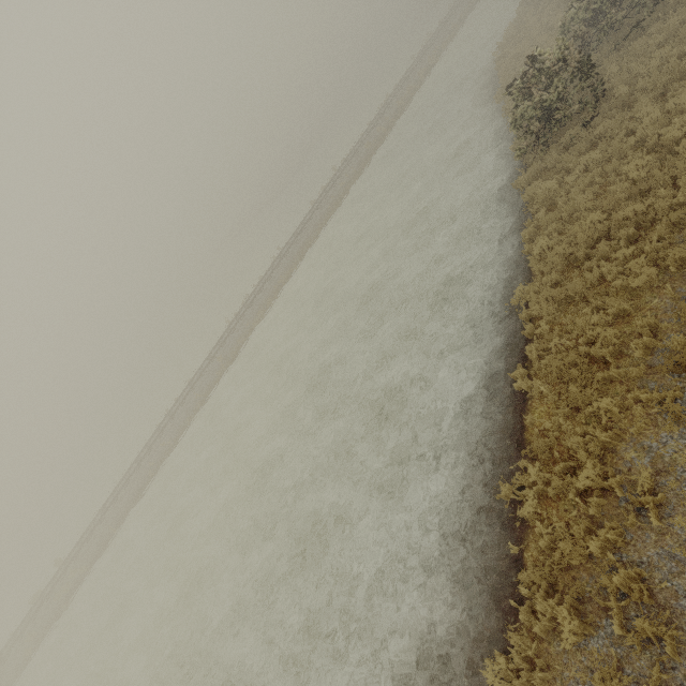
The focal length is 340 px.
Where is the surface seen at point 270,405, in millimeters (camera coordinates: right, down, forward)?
(-4037, 3499, 19141)

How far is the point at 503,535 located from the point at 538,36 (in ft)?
83.8

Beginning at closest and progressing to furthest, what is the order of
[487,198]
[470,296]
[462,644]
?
1. [462,644]
2. [470,296]
3. [487,198]

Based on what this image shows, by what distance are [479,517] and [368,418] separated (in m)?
5.48

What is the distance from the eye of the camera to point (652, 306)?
763 cm

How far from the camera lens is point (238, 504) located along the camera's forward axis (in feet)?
52.3

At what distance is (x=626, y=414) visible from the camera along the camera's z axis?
6.75 meters

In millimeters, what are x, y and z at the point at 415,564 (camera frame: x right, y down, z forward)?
(1775, 5430, 8414)

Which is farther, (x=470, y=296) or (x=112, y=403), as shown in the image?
(x=112, y=403)

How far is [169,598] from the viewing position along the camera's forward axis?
51.8 ft

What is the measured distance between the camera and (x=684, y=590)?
5027mm

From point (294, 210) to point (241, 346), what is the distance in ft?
82.8

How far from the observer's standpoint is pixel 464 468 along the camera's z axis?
8.80m

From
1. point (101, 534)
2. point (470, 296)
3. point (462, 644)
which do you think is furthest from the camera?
point (101, 534)

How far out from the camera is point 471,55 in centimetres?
2850

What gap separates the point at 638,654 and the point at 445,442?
521cm

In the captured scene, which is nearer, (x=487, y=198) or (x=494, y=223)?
(x=494, y=223)

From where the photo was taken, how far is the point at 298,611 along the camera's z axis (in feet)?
33.6

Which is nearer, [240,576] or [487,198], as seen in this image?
[240,576]

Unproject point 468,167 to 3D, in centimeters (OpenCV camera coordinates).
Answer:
(653, -909, 1778)
